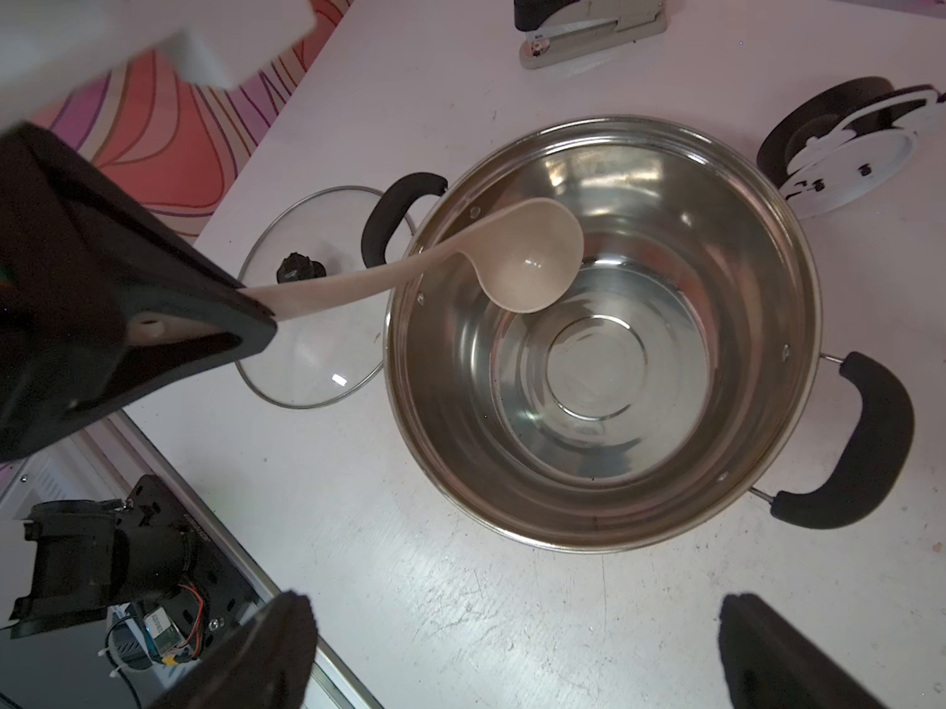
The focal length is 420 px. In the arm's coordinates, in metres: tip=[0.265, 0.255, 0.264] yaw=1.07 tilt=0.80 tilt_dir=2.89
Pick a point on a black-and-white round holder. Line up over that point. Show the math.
Black-and-white round holder: pixel (858, 149)
Where the gripper would land: (607, 551)
Offset right in the image ≈ 0.183 m
Offset up in the image ≈ 0.239 m
Image right, in the arm's axes = (cos(yaw), sin(yaw)) = (cos(1.07), sin(1.07)) = (0.480, 0.877)
Image up, in the arm's axes = (-sin(yaw), cos(yaw)) = (-0.877, 0.480)
Move = offset right × image right + offset up × image up = 0.183 × (0.480, 0.877) + 0.239 × (-0.877, 0.480) = (-0.122, 0.275) m
Goal = tip + move = (0.265, 0.255) + (-0.122, 0.275) = (0.143, 0.530) m
Length of the move = √((-0.122)² + 0.275²) = 0.301 m
Lined up before moving (within 0.02 m)? 0.301 ≥ 0.02, so no
